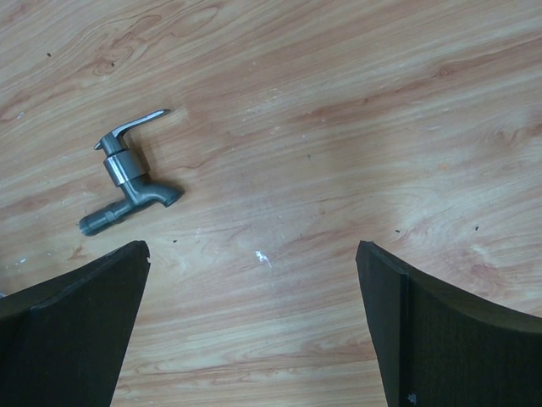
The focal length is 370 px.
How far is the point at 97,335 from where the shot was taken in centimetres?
10.5

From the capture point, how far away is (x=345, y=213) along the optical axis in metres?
0.283

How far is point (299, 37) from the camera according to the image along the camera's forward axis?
10.80 inches

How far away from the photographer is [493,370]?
6.1 centimetres

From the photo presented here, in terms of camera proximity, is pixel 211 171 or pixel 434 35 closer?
pixel 434 35

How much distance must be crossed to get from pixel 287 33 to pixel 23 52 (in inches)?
10.38

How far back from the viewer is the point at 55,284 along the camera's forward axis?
9.5 cm

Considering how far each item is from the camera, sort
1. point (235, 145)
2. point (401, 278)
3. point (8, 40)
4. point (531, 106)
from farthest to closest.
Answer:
point (8, 40), point (235, 145), point (531, 106), point (401, 278)

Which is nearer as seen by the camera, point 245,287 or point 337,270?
point 337,270

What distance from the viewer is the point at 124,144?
30.8 cm

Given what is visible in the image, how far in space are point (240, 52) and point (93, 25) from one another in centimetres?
14.5

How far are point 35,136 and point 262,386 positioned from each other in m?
0.324

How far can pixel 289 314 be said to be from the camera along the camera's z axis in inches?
12.10

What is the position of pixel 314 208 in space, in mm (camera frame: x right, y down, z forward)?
(34, 4, 289)

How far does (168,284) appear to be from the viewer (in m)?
0.337

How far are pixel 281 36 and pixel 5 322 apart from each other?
264mm

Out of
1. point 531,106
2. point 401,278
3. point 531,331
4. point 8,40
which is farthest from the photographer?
point 8,40

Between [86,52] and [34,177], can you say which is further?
[34,177]

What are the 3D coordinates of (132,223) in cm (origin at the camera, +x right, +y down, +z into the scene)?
(-12.9, 1.9, 33.8)

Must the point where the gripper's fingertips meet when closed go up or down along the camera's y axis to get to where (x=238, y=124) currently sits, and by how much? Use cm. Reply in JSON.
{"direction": "up", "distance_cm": 8.3}

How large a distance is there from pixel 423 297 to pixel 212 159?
0.243 meters

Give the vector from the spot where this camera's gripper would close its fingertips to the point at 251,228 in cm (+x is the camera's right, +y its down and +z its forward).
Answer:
(-0.9, 0.2, 15.7)

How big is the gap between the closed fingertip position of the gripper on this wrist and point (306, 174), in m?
0.148

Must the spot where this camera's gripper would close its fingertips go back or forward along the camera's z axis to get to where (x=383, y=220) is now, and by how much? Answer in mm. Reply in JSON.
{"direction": "forward", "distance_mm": 127}

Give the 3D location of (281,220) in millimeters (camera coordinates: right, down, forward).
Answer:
(9, 14, 298)

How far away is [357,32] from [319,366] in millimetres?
265

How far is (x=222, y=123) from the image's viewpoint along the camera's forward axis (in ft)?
0.986
